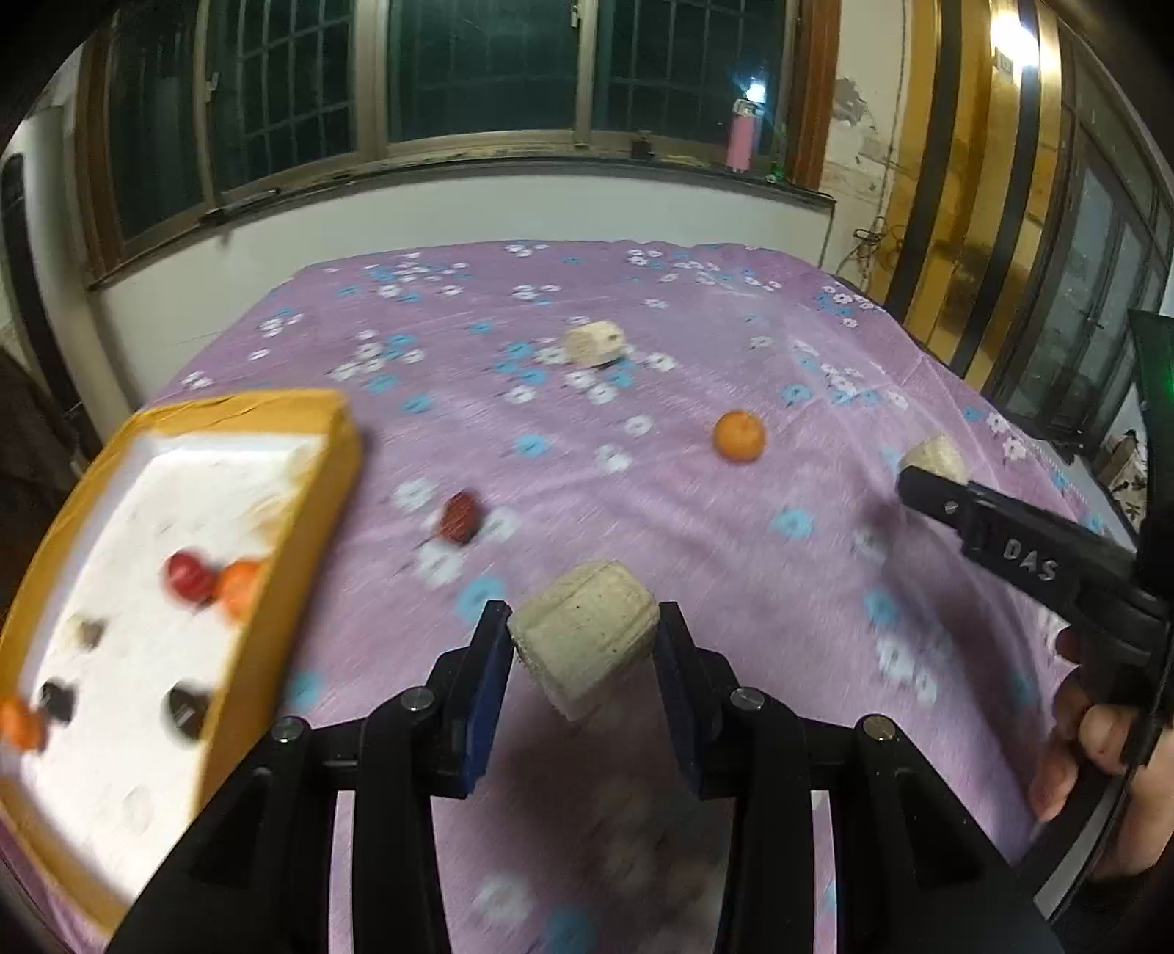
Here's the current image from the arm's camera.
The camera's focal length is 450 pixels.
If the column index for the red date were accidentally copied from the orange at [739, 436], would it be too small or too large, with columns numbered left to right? too large
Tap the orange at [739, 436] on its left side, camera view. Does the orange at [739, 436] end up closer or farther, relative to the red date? farther
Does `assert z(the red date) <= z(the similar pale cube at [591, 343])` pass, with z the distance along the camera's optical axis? yes
